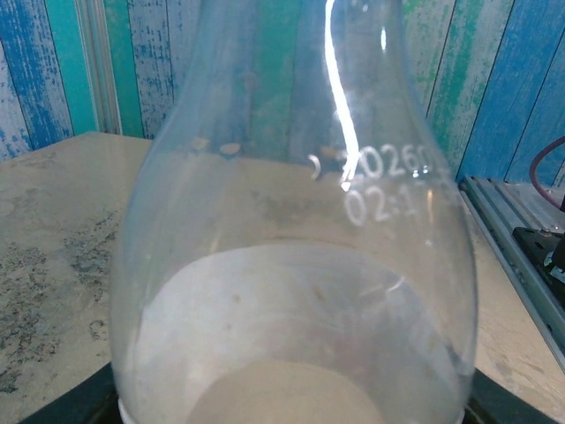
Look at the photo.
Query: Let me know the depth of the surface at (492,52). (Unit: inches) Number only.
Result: 21.3
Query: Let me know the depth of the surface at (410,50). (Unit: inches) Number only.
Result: 22.2
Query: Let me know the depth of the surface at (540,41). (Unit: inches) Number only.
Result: 20.7
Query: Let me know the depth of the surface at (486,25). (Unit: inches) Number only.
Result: 20.8
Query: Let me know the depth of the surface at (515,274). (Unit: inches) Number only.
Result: 14.9
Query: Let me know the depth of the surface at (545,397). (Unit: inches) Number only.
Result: 9.5
